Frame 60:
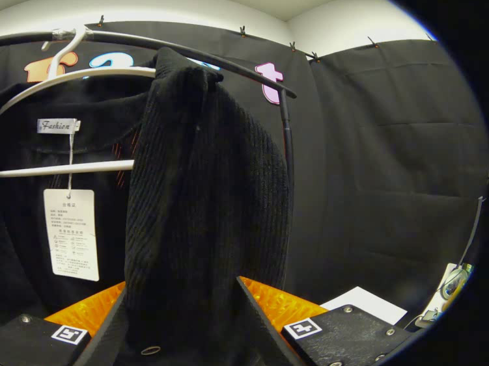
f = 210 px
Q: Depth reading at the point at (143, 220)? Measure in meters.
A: 0.095
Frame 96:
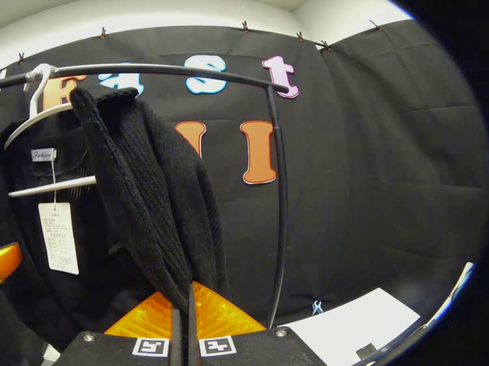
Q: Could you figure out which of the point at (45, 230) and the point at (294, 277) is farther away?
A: point at (294, 277)
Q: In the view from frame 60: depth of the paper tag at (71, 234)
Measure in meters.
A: 0.124
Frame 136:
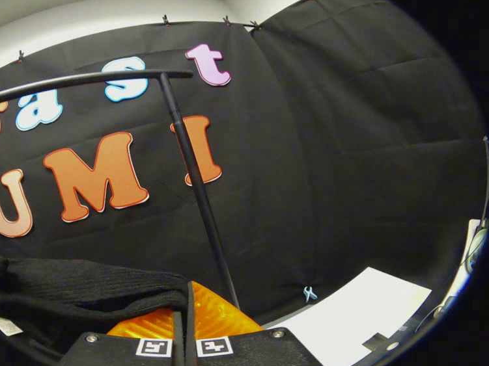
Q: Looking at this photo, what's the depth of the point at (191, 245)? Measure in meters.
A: 0.849
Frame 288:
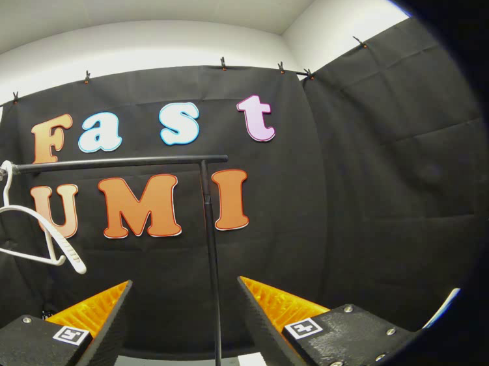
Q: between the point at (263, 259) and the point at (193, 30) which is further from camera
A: point at (193, 30)
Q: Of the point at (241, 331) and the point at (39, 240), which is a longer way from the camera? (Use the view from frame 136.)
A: point at (39, 240)
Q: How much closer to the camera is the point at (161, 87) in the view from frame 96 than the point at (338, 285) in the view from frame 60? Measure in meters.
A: 0.364
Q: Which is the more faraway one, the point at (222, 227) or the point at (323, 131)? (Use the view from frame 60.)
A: point at (323, 131)
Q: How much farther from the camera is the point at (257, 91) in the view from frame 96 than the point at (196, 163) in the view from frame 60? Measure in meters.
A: 0.851
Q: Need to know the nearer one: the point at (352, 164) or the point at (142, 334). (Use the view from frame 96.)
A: point at (142, 334)
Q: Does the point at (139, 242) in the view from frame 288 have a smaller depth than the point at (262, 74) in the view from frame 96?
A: yes
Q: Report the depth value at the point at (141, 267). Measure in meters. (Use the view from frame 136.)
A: 0.743
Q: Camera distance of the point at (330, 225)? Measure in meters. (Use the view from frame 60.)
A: 1.252
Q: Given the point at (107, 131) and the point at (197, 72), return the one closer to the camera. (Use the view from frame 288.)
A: point at (107, 131)
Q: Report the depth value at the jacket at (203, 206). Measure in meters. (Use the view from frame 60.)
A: 0.122
